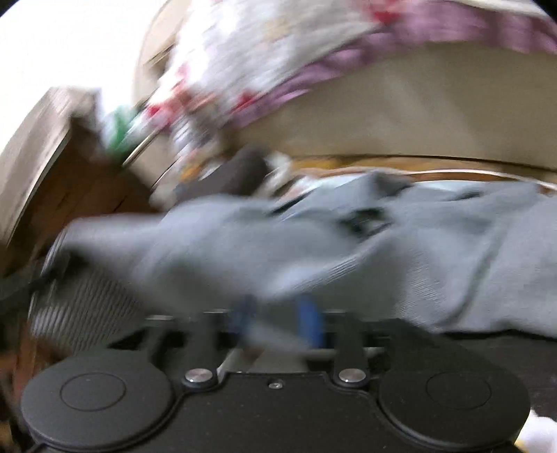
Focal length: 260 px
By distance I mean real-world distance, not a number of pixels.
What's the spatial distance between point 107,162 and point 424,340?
100.1 cm

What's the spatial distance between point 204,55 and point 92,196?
56.8 cm

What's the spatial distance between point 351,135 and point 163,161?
82.3 cm

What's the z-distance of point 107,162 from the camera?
75.7 cm

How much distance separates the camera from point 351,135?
47.4 cm

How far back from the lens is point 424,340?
6.9 cm

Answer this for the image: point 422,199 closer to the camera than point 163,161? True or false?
true

